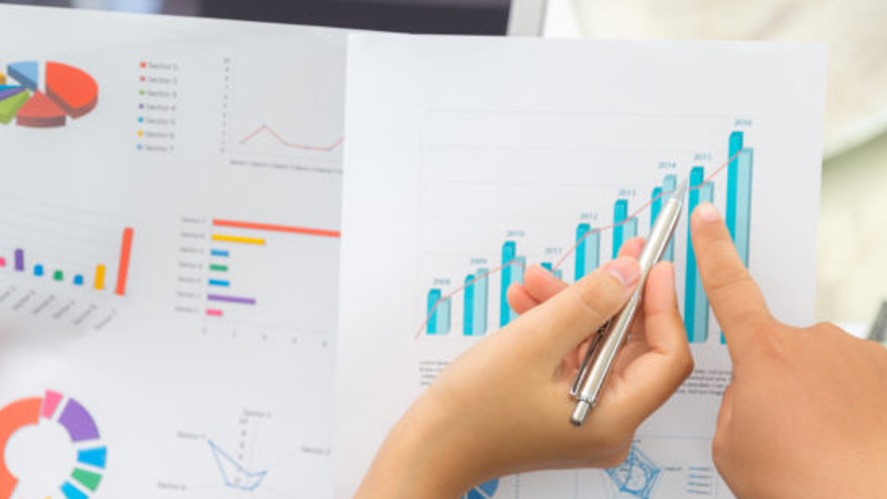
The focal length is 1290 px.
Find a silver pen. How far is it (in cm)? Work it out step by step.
Location: (623, 317)
Opposite edges: (573, 424), (685, 183)
Size in pixels = √((685 - 573)² + (424 - 183)²) = 266 px
Real size ≈ 12.4 cm
Distance from the camera = focal length · real size / size in pixels = 1290 · 12.4 / 266 = 60.1 cm
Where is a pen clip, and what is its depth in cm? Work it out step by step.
Location: (589, 357)
Opposite edges: (571, 395), (615, 317)
Size in pixels = √((615 - 571)² + (395 - 317)²) = 90 px
Real size ≈ 4.2 cm
Distance from the camera = focal length · real size / size in pixels = 1290 · 4.2 / 90 = 60.2 cm
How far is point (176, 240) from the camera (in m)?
0.72
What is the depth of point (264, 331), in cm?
72.3
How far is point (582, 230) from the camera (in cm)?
66.1
